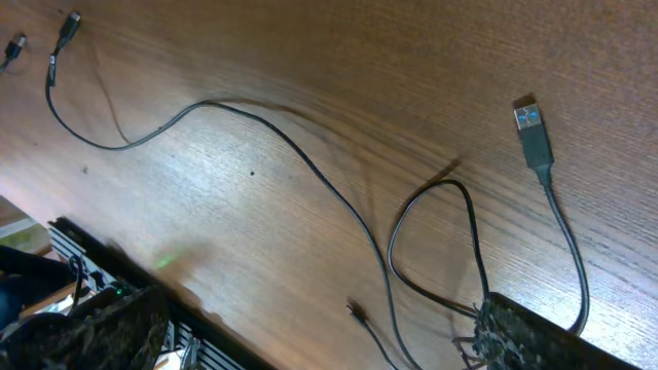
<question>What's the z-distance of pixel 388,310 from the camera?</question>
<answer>Approximately 0.308 m</answer>
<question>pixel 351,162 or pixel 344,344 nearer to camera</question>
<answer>Pixel 351,162</answer>
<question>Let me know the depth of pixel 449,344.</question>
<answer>Approximately 0.290 m</answer>
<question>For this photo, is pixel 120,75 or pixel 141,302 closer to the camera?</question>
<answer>Pixel 141,302</answer>
